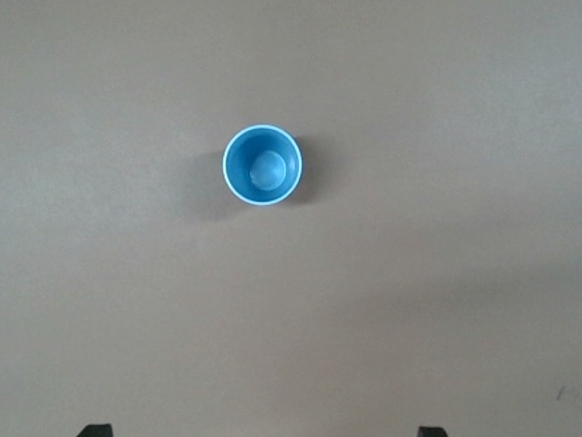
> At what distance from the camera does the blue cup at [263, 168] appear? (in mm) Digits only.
607
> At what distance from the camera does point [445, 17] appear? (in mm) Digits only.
613
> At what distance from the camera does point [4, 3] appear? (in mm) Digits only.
602
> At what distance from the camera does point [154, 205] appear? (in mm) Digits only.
613
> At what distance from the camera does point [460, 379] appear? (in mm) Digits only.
628
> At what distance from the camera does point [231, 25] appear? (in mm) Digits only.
609
